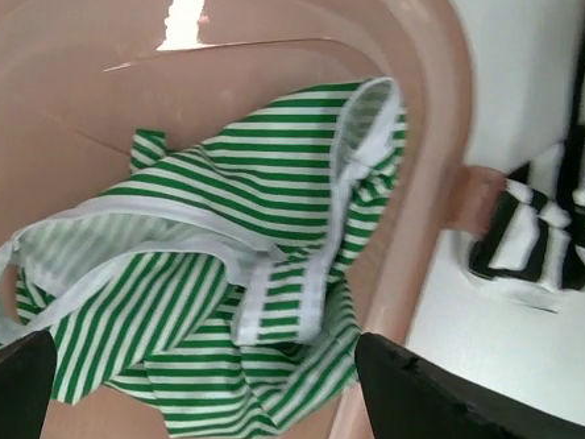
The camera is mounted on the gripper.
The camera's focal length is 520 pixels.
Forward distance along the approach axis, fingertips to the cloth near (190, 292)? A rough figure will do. About 12 cm
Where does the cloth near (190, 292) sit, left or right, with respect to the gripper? Left
